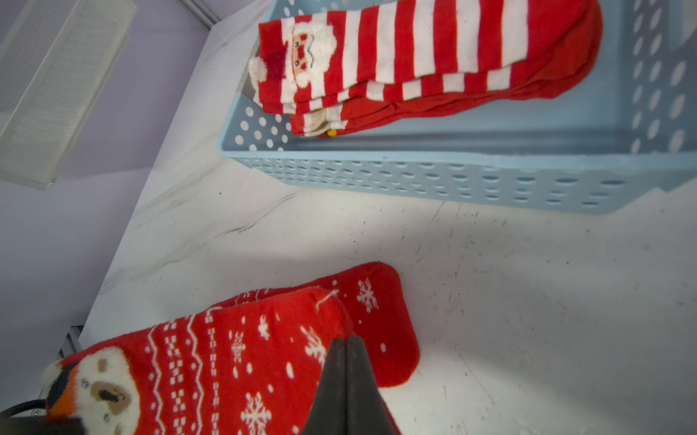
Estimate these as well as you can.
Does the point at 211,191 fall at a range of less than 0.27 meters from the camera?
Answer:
no
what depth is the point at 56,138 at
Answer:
0.359 meters
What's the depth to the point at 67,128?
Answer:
0.368 meters
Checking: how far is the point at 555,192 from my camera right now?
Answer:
0.127 meters
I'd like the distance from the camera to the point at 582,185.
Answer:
0.110 meters
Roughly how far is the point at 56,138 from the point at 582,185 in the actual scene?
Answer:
0.594 meters
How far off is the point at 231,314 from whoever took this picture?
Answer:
0.157 meters
